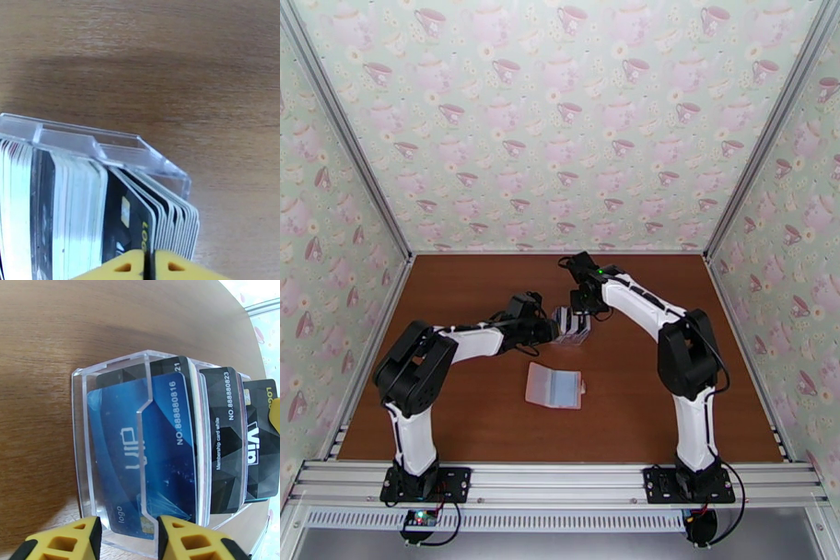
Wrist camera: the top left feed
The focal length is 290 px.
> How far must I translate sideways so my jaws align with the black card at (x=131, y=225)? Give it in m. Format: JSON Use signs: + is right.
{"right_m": -0.012}
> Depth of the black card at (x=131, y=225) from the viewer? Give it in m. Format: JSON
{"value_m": 0.098}
